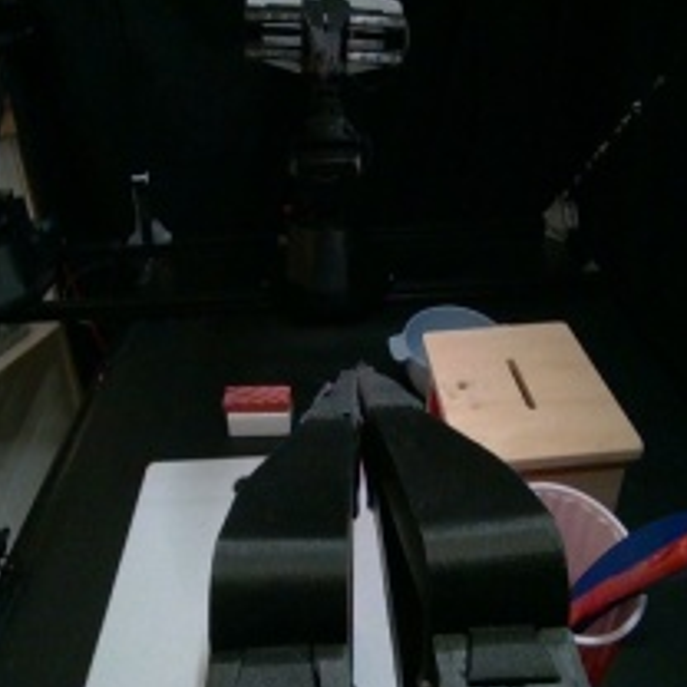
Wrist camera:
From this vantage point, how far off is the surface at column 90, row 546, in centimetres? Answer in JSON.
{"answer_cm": 47.1}
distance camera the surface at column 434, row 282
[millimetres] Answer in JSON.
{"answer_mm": 816}
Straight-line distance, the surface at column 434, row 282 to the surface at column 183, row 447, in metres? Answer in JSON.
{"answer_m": 0.436}
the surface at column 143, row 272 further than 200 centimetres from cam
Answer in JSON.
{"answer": false}
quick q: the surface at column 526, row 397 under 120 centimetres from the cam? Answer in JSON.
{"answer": true}
